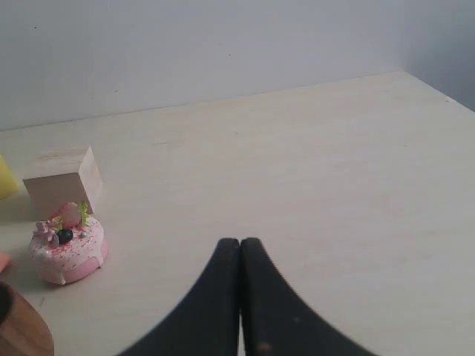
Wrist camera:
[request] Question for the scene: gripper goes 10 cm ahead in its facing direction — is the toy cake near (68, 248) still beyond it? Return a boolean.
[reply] true
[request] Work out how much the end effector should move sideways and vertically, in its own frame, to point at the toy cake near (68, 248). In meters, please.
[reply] 0.150 m left, 0.113 m down
